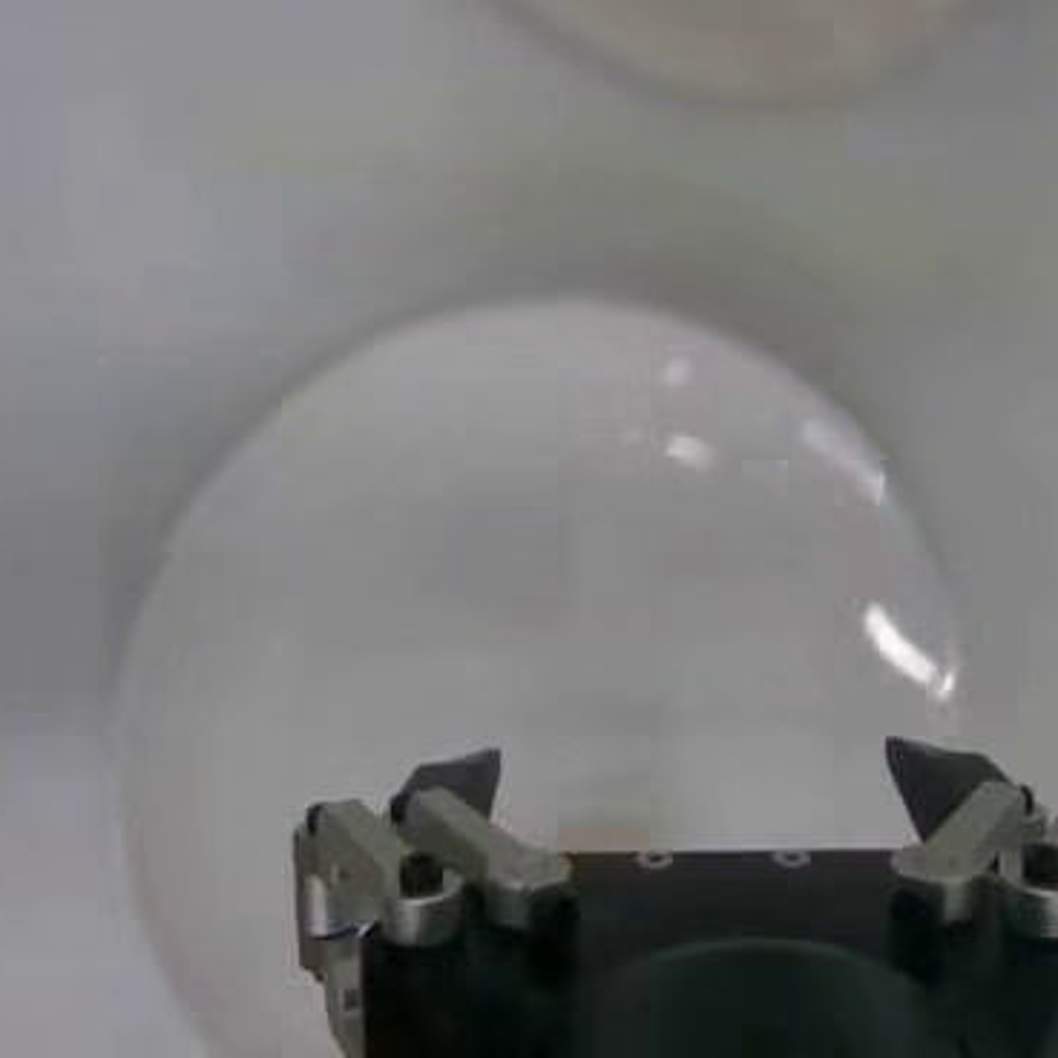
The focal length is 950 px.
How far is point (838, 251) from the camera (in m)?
0.41
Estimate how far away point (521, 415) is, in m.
0.35
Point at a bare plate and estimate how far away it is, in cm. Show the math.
Pixel: (533, 579)
Edges: (123, 776), (897, 499)
Size in pixels = sqrt((897 - 123)**2 + (776 - 499)**2) = 822 px
Physical size ~ 29.9 cm
Depth = focal length * physical size / size in pixels = 950 * 29.9 / 822 = 34.6 cm
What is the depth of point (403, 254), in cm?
35.0
